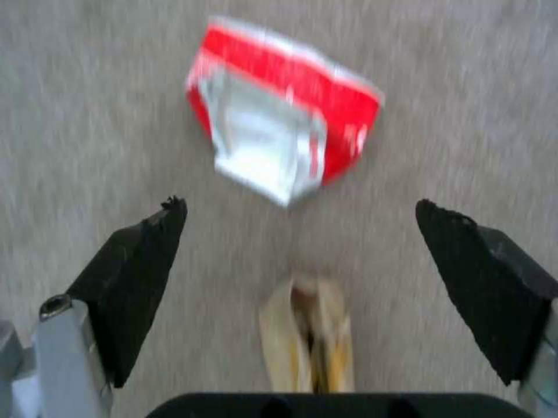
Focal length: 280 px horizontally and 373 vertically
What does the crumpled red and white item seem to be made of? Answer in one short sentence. It seems to be made of thin plastic or foil.
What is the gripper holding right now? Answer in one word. Nothing
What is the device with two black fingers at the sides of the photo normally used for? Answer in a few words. Grasping and picking up objects
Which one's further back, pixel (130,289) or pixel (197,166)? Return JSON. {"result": "pixel (197,166)"}
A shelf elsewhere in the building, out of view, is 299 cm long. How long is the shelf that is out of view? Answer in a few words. 299 cm
